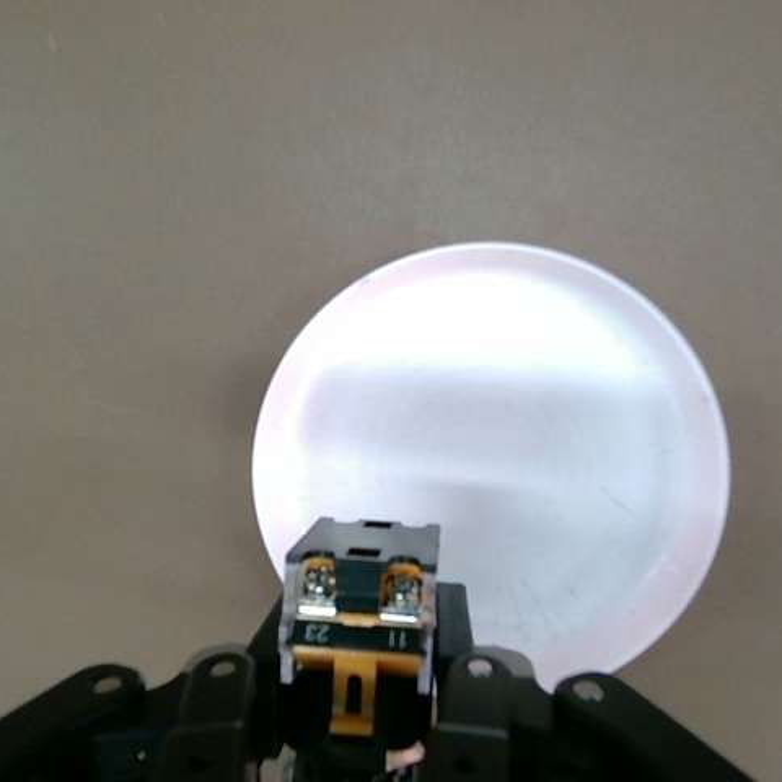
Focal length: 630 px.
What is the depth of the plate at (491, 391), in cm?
24.2
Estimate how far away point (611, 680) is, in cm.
11.0
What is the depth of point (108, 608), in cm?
28.9
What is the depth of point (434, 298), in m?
0.249
